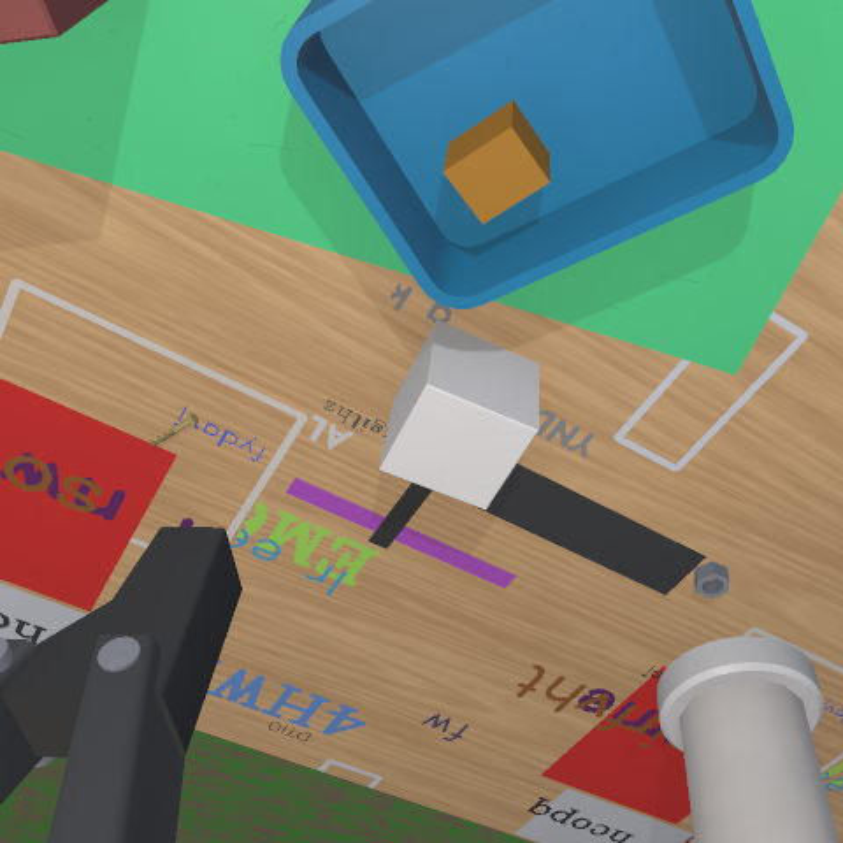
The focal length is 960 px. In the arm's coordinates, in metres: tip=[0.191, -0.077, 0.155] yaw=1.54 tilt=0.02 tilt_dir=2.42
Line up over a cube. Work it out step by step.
Cube: at (462, 417)
Spot straight below the gripper: (543, 48)
Gap right in the picture ≈ -0.030 m
Gap up in the picture ≈ -0.123 m
Picture right, in the arm's axes = (cos(yaw), sin(yaw)) = (cos(1.54), sin(1.54)) = (0.031, 1.000)
Picture up, in the arm's axes = (-sin(yaw), cos(yaw)) = (-1.000, 0.031)
Move = gap right × picture right + gap up × picture up = -0.030 × (0.031, 1.000) + (-0.123) × (-1.000, 0.031) = (0.122, -0.034) m
Goal = tip + move = (0.191, -0.077) + (0.122, -0.034) = (0.313, -0.111) m
Distance to move = √(0.122² + (-0.034)²) = 0.127 m
Already lined up (within 0.02 m)? 0.127 ≥ 0.02, so no
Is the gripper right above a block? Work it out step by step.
Block: at (497, 162)
Spot straight below the gripper: (543, 48)
Gap right in the picture ≈ -0.015 m
Gap up in the picture ≈ -0.029 m
Picture right, in the arm's axes = (cos(yaw), sin(yaw)) = (cos(1.54), sin(1.54)) = (0.031, 1.000)
Picture up, in the arm's axes = (-sin(yaw), cos(yaw)) = (-1.000, 0.031)
Move = gap right × picture right + gap up × picture up = -0.015 × (0.031, 1.000) + (-0.029) × (-1.000, 0.031) = (0.029, -0.016) m
Goal = tip + move = (0.191, -0.077) + (0.029, -0.016) = (0.220, -0.093) m
Distance to move = √(0.029² + (-0.016)²) = 0.033 m
Lined up (within 0.02 m)? 0.033 ≥ 0.02, so no
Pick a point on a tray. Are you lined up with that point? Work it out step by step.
Tray: at (585, 88)
Spot straight below the gripper: (543, 48)
Gap right in the picture ≈ 0.015 m
Gap up in the picture ≈ -0.014 m
Picture right, in the arm's axes = (cos(yaw), sin(yaw)) = (cos(1.54), sin(1.54)) = (0.031, 1.000)
Picture up, in the arm's axes = (-sin(yaw), cos(yaw)) = (-1.000, 0.031)
Move = gap right × picture right + gap up × picture up = 0.015 × (0.031, 1.000) + (-0.014) × (-1.000, 0.031) = (0.014, 0.015) m
Goal = tip + move = (0.191, -0.077) + (0.014, 0.015) = (0.205, -0.062) m
Distance to move = √(0.014² + 0.015²) = 0.021 m
Lined up (within 0.02 m)? 0.021 ≥ 0.02, so no
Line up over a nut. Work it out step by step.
Nut: at (715, 575)
Spot straight below the gripper: (543, 48)
Gap right in the picture ≈ 0.085 m
Gap up in the picture ≈ -0.251 m
Picture right, in the arm's axes = (cos(yaw), sin(yaw)) = (cos(1.54), sin(1.54)) = (0.031, 1.000)
Picture up, in the arm's axes = (-sin(yaw), cos(yaw)) = (-1.000, 0.031)
Move = gap right × picture right + gap up × picture up = 0.085 × (0.031, 1.000) + (-0.251) × (-1.000, 0.031) = (0.254, 0.077) m
Goal = tip + move = (0.191, -0.077) + (0.254, 0.077) = (0.445, 0.000) m
Distance to move = √(0.254² + 0.077²) = 0.265 m
Already lined up (within 0.02 m)? 0.265 ≥ 0.02, so no
